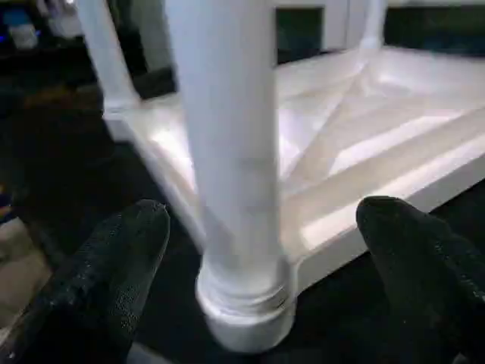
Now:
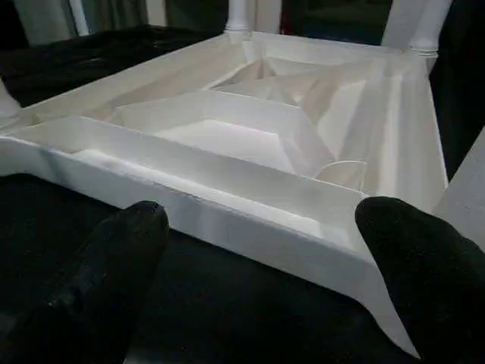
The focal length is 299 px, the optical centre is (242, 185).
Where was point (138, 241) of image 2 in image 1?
on the gripper
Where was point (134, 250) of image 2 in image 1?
on the gripper
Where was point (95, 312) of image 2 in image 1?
on the gripper
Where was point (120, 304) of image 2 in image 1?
on the gripper
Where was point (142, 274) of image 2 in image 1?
on the gripper
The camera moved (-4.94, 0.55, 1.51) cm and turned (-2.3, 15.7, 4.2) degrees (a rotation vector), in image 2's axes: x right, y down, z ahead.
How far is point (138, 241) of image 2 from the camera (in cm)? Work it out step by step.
Match in image 1: it moves with the camera, so can't triangulate
Depth ≈ 8.3 cm
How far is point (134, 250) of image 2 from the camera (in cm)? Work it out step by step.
Match in image 1: it moves with the camera, so can't triangulate
Depth ≈ 8.2 cm
